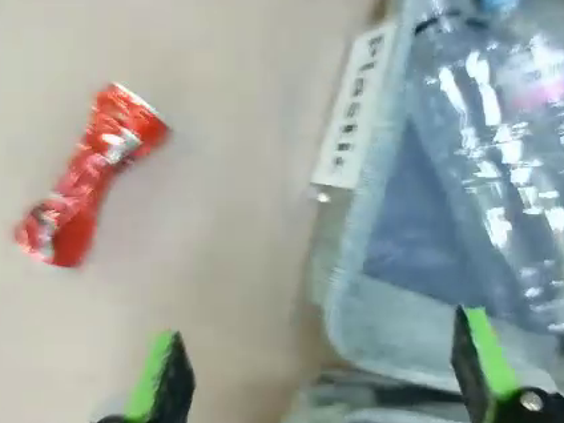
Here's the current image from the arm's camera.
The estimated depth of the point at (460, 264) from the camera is 33.4 cm.
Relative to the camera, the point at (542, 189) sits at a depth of 33.3 cm.
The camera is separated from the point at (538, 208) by 33.6 cm.
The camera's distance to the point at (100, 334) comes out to 32.0 cm.
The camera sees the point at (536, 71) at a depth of 29.7 cm.
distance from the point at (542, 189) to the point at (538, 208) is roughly 1.5 cm
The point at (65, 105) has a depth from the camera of 32.0 cm.
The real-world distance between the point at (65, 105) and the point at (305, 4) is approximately 19.1 cm.
